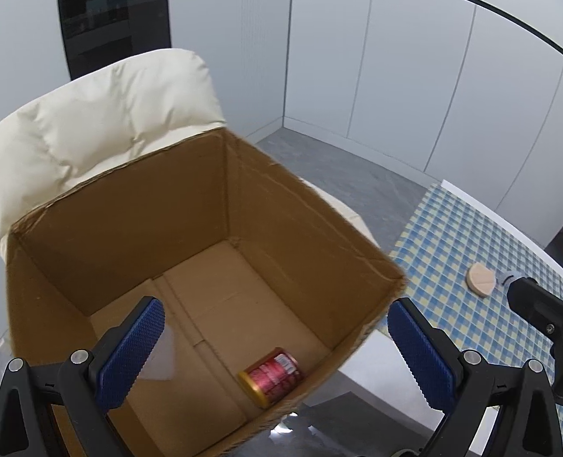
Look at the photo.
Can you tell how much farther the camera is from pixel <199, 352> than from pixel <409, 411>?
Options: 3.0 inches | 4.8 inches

3.0 inches

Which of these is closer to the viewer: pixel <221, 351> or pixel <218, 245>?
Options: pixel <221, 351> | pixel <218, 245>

pixel <221, 351>

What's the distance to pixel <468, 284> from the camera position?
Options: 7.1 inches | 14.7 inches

14.7 inches

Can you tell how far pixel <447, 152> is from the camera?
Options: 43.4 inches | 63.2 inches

43.4 inches

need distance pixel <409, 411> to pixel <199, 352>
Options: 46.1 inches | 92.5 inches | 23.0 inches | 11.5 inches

11.5 inches

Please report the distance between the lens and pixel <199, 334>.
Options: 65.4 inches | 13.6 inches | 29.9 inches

13.6 inches

